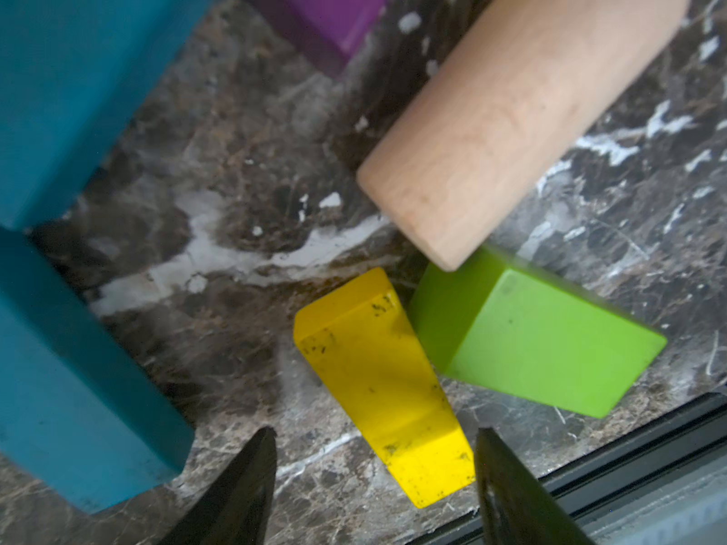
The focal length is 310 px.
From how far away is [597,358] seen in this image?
0.257ft

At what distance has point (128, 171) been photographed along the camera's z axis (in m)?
0.072

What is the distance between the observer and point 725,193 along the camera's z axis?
0.101m

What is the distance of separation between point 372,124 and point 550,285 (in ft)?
0.182

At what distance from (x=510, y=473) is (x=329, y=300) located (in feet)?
0.202

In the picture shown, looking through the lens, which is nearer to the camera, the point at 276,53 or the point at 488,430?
the point at 276,53

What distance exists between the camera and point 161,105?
0.068 m

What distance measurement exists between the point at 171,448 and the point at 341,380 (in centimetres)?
5.3

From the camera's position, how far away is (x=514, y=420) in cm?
13.0

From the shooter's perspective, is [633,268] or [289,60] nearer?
[289,60]

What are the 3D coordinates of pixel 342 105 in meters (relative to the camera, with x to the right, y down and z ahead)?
(-0.005, -0.037, 0.073)

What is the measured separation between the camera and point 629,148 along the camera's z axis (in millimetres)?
89

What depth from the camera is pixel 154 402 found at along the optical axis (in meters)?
0.090

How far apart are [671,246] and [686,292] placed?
26 mm

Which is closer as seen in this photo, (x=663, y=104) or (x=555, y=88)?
(x=555, y=88)

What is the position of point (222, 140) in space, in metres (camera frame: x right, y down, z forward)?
(-0.033, -0.029, 0.072)

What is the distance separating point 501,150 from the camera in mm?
53

